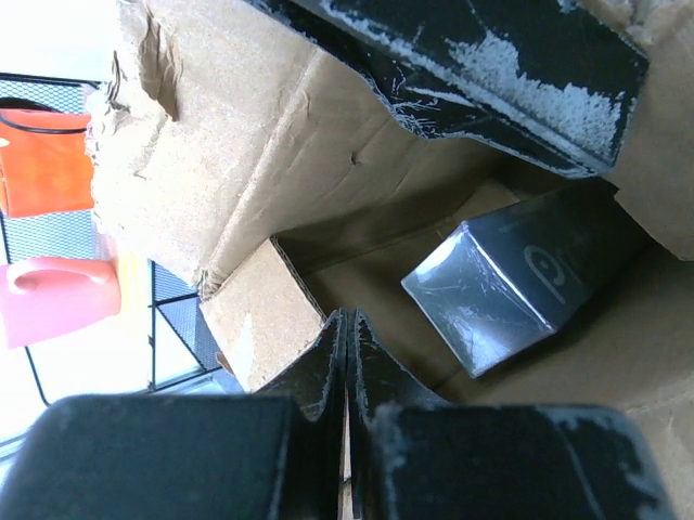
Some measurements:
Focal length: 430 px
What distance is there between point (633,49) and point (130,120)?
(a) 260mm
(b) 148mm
b

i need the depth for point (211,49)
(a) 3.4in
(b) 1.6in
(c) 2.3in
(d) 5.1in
d

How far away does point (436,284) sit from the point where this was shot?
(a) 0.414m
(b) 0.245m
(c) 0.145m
c

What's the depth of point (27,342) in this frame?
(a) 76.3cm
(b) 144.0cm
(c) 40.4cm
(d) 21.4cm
c

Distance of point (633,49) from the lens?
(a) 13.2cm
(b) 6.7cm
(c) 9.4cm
b

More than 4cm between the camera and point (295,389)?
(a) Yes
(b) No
a

